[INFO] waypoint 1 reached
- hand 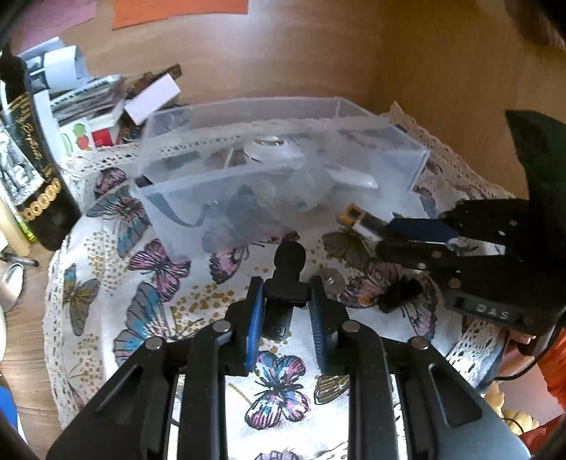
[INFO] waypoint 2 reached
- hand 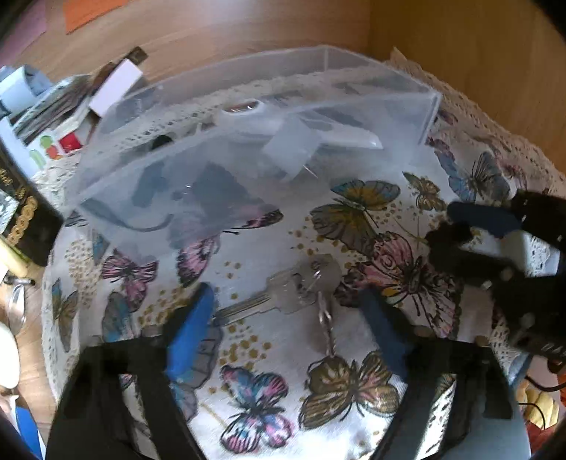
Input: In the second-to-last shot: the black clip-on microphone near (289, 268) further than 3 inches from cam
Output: Yes.
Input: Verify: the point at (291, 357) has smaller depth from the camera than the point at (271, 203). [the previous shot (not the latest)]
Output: Yes.
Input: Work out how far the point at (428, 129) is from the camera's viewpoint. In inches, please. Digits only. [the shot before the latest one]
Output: 13.5
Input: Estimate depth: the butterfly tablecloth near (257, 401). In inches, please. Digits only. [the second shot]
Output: 3.5
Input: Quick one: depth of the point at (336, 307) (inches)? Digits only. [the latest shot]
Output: 4.5
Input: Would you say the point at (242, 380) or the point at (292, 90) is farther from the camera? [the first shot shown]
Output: point at (292, 90)
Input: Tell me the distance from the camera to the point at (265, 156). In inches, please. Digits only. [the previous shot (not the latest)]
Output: 8.6
